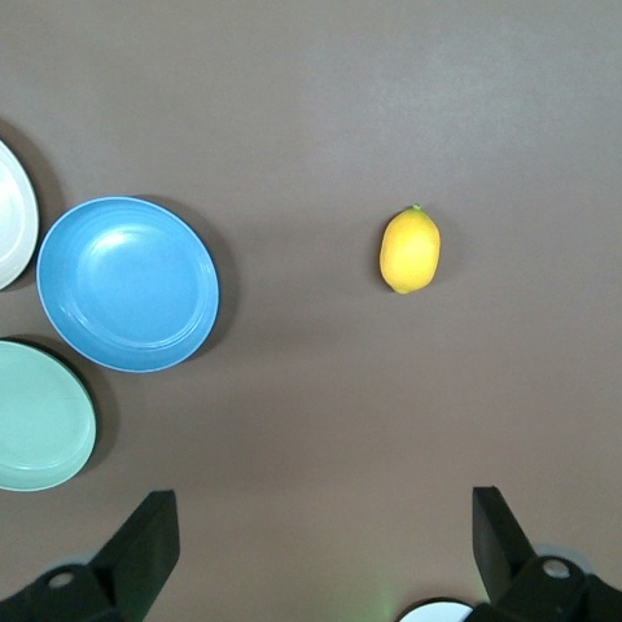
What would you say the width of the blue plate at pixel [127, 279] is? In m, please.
0.200 m
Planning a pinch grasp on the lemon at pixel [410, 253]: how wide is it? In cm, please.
5.8 cm
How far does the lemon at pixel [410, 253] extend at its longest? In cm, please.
9.0 cm
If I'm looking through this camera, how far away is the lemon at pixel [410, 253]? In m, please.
0.500 m
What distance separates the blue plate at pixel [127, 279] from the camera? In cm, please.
56.3 cm
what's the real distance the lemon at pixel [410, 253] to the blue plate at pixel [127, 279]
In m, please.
0.319 m
